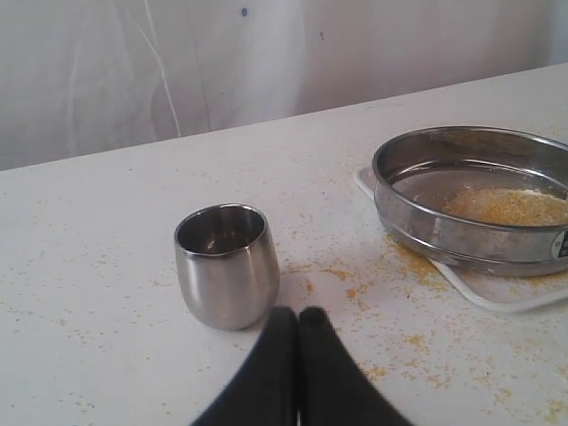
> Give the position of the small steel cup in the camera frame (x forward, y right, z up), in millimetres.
332, -42, -35
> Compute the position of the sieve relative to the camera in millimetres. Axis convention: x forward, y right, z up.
546, 146, 47
